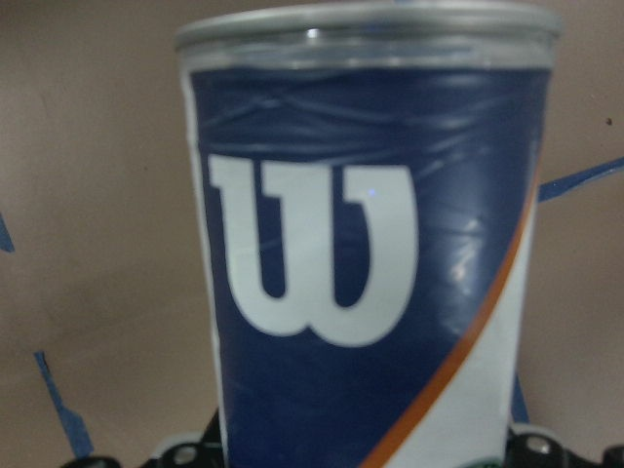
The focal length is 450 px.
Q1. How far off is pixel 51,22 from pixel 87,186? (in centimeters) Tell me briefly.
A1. That's roughly 8.2 centimetres.

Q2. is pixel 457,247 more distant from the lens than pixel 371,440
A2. Yes.

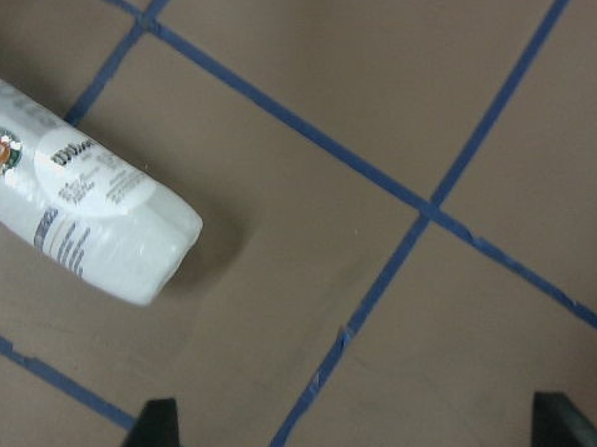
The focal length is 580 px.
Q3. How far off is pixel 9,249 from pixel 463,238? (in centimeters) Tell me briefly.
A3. That's roughly 33.2 centimetres.

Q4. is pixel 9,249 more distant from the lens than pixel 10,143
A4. Yes.

